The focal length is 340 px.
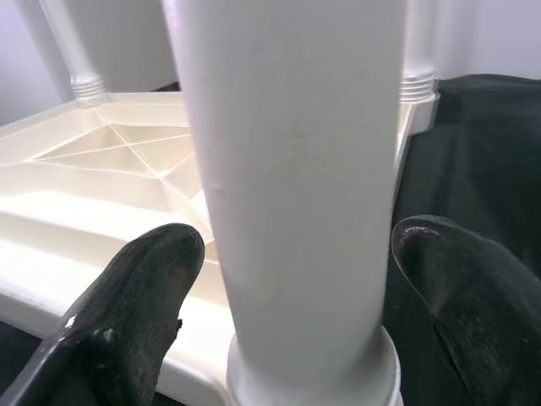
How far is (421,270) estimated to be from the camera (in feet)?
0.27

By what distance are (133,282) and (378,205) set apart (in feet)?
0.16

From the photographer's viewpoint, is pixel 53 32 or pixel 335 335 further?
pixel 53 32

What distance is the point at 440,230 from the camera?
0.08 m

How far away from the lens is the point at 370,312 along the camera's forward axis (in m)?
0.07

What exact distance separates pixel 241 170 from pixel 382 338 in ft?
0.18

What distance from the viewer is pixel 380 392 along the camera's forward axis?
0.276ft

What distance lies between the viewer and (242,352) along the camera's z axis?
0.09 meters

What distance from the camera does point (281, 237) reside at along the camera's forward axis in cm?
6.4

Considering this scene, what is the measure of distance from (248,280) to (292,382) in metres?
0.03

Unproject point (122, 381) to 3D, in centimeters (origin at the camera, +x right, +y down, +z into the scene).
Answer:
(-2.6, 3.2, 5.9)

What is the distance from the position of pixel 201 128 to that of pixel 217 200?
14 mm

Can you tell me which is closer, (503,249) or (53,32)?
(503,249)

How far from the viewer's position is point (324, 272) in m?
0.07

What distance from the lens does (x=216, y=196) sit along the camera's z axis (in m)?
0.07

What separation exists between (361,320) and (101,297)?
5.3 centimetres

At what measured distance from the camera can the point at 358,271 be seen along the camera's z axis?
68 mm

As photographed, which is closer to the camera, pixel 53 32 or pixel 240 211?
pixel 240 211

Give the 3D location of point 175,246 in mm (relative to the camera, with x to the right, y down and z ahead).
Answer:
(-24, 12, 84)

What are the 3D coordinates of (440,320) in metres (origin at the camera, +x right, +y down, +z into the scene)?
(0.037, 0.026, 0.074)
